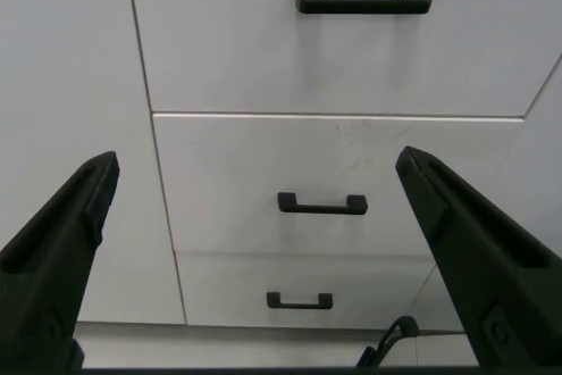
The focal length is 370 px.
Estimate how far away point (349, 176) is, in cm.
41.7
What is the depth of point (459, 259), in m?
0.096
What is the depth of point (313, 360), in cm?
68.8
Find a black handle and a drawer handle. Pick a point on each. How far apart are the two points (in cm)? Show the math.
Black handle: at (412, 3), depth ≈ 28.6 cm
Drawer handle: at (288, 206), depth ≈ 42.3 cm
Offset in the image plane ≈ 18.2 cm
Depth offset = 42.3 - 28.6 = 13.7 cm
Total distance = √(offset in the image plane² + depth offset²) = √(18.2² + 13.7²) = 22.8 cm
